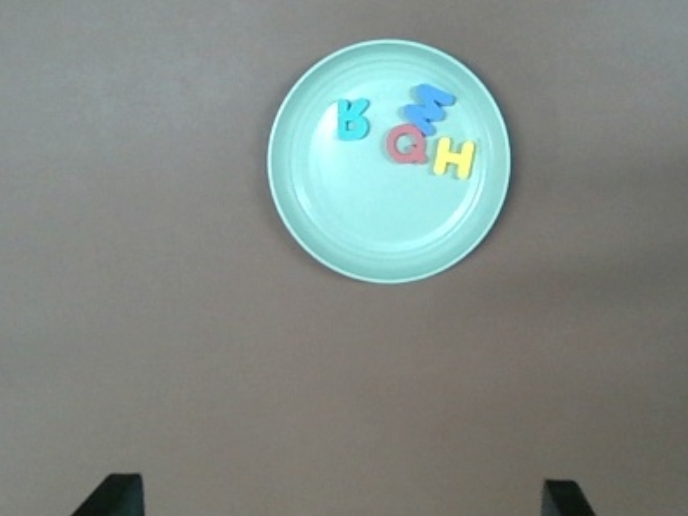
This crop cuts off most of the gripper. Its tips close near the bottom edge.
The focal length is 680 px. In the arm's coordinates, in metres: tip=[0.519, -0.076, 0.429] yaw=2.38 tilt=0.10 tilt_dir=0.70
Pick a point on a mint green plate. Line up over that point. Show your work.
Mint green plate: at (384, 220)
Spot straight below the gripper: (380, 238)
Offset right in the image ≈ 0.003 m
Offset up in the image ≈ 0.016 m
Image right, in the arm's axes = (cos(yaw), sin(yaw)) = (cos(2.38), sin(2.38)) = (-0.724, 0.690)
Image up, in the arm's axes = (-sin(yaw), cos(yaw)) = (-0.690, -0.724)
Move = offset right × image right + offset up × image up = 0.003 × (-0.724, 0.690) + 0.016 × (-0.690, -0.724) = (-0.013, -0.010) m
New position = tip + move = (0.519, -0.076) + (-0.013, -0.010) = (0.506, -0.086) m
Length of the move = √((-0.013)² + (-0.010)²) = 0.016 m
Lined up before moving (within 0.02 m)? 0.016 < 0.02, so yes
